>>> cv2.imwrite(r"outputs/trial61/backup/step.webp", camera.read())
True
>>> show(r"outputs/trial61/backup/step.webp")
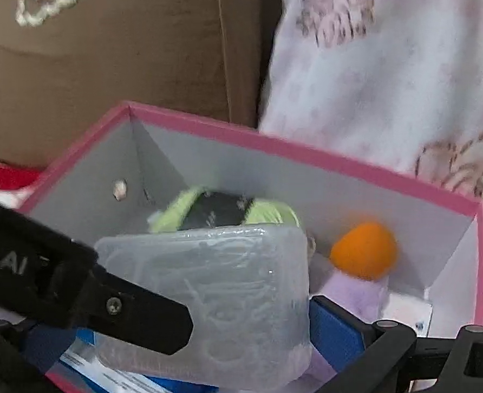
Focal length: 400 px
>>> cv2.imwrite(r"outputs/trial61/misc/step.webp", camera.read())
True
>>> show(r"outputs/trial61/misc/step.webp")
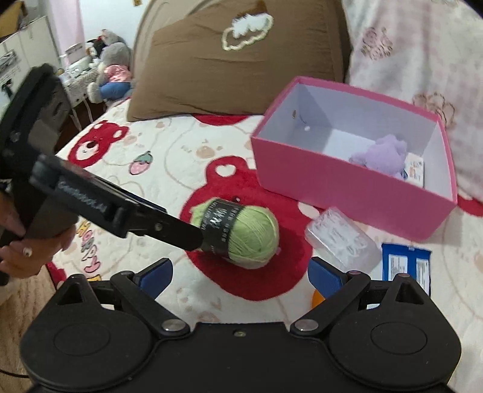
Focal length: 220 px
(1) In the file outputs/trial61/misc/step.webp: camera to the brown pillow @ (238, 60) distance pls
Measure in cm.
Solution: Close to 42.8 centimetres.
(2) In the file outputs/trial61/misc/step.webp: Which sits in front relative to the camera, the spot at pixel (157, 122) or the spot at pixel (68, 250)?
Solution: The spot at pixel (68, 250), I think.
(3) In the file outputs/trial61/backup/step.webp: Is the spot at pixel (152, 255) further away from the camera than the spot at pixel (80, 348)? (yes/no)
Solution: No
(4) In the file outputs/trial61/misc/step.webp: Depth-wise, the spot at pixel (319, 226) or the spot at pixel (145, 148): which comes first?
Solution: The closer one is the spot at pixel (319, 226).
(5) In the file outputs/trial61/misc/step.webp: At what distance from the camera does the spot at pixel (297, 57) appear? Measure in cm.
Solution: It's about 36.7 centimetres away.
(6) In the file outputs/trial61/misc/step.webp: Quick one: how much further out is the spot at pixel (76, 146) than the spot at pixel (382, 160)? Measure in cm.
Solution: Roughly 28.3 centimetres farther from the camera.
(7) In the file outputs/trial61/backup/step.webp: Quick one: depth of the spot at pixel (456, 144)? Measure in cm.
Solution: I'd estimate 26.1 centimetres.
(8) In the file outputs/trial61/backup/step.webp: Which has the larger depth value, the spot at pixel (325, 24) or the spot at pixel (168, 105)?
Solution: The spot at pixel (168, 105), it's more distant.
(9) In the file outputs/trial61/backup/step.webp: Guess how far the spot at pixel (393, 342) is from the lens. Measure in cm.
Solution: The spot at pixel (393, 342) sits about 8.4 centimetres away.
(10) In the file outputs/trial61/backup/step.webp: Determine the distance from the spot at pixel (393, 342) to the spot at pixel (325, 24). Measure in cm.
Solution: Around 26.4 centimetres.
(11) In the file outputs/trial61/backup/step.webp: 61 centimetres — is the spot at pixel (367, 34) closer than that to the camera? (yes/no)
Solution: Yes
